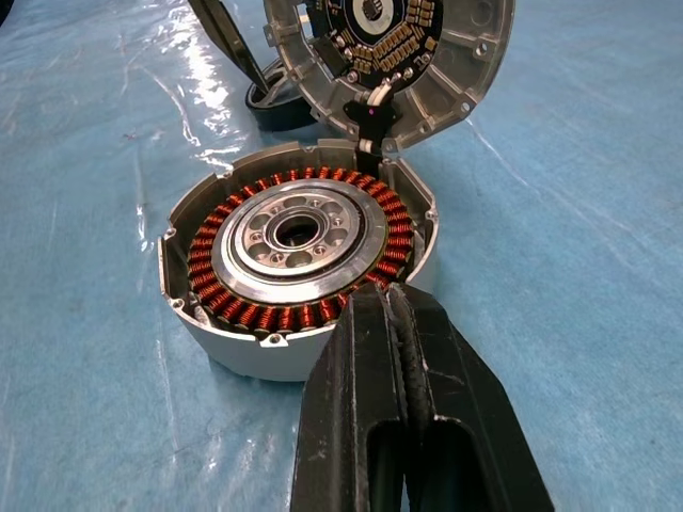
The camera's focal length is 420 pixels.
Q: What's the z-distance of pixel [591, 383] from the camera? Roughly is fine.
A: 12 cm
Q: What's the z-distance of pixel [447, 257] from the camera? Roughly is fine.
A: 16 cm
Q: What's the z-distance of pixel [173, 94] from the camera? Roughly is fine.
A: 28 cm
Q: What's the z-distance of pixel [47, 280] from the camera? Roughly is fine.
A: 18 cm
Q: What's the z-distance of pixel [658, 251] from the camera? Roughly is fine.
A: 15 cm
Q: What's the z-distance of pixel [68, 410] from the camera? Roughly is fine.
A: 14 cm
